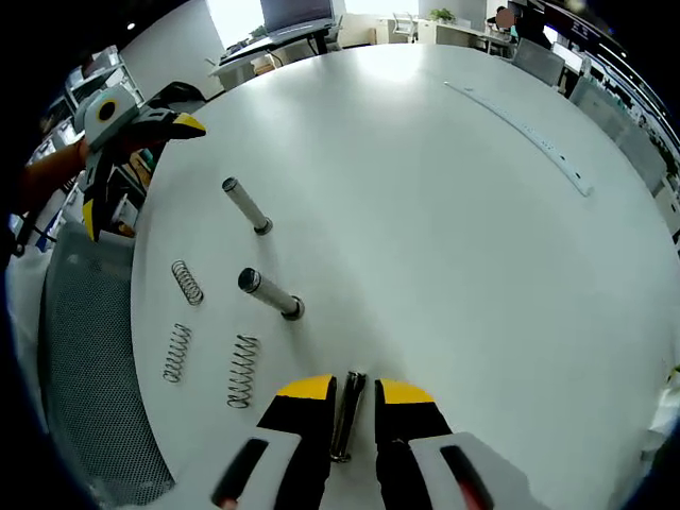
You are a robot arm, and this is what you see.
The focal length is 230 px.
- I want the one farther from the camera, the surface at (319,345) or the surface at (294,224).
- The surface at (294,224).
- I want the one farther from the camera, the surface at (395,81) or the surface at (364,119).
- The surface at (395,81).
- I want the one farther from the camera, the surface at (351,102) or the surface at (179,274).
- The surface at (351,102).
